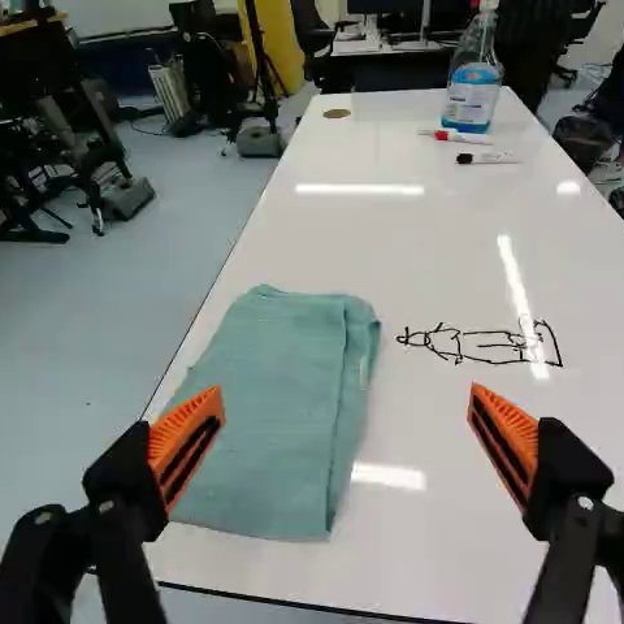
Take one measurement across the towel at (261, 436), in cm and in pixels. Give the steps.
True size ≈ 23.6 cm
Opposite edges: (244, 534), (287, 291)
Size in pixels = √((287 − 244)² + (534 − 291)²) = 247 px
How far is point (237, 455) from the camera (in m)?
0.24
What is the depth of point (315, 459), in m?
0.24
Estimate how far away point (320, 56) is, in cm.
235.7
